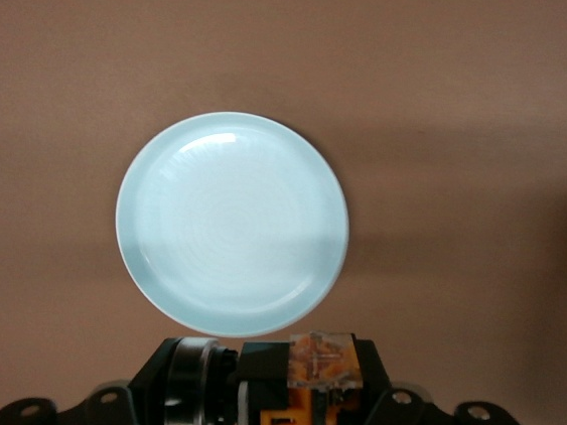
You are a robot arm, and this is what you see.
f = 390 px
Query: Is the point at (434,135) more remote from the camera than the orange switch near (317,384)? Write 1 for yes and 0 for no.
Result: 1
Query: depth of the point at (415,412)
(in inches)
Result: 4.1 inches
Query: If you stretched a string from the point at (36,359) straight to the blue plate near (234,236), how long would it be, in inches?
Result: 8.8 inches
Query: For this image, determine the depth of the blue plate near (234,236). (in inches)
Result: 12.9 inches
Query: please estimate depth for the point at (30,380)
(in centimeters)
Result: 36.6 centimeters
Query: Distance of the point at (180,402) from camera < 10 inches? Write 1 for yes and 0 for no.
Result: 1
